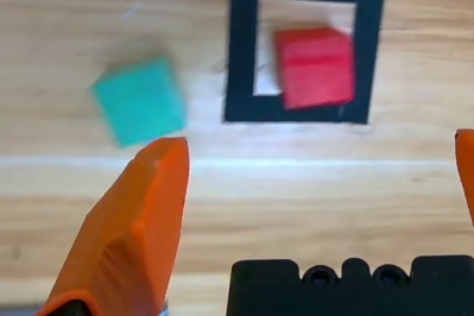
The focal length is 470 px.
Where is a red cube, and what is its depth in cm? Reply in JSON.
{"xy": [315, 56], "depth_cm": 26.9}
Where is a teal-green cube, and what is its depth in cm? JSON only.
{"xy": [138, 96], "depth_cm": 25.8}
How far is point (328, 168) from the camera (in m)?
0.34
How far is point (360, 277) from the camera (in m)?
0.08
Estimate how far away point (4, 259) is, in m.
0.32
